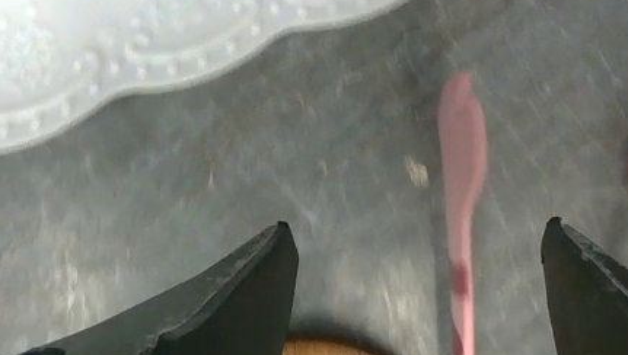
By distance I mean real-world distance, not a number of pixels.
Prompt: Calculate the distance from the point at column 605, row 293 to the point at column 614, row 345.
Response: ~8mm

Prompt: please estimate depth for the point at column 350, row 34
Response: ~221mm

Prompt: Tell me by how much the point at column 292, row 325 is farther from the camera than the point at column 605, row 293.
Response: ~139mm

